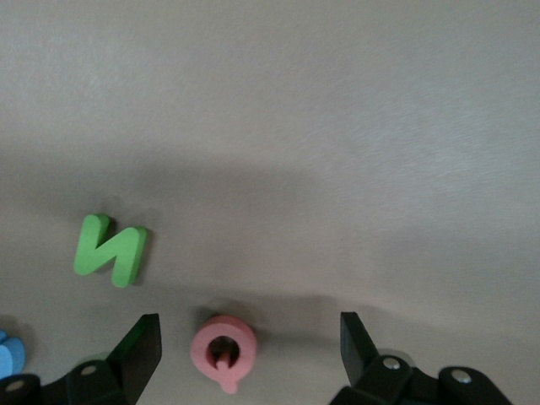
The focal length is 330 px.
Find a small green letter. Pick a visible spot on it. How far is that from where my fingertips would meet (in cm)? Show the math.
Where the fingertips would meet: at (250, 322), depth ≈ 16.4 cm
Small green letter: at (124, 248), depth ≈ 16.1 cm
Ahead = object depth - fingertip depth = 16.1 - 16.4 = -0.3 cm
Right of the fingertips ≈ -6.2 cm
Down from the fingertips ≈ -3.8 cm
Total distance = sqrt(ahead^2 + right^2 + down^2) = sqrt((-0.3)^2 + (-6.2)^2 + (-3.8)^2) = 7.3 cm
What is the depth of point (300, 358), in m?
0.17
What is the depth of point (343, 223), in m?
0.16
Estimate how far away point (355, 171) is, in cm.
15.9
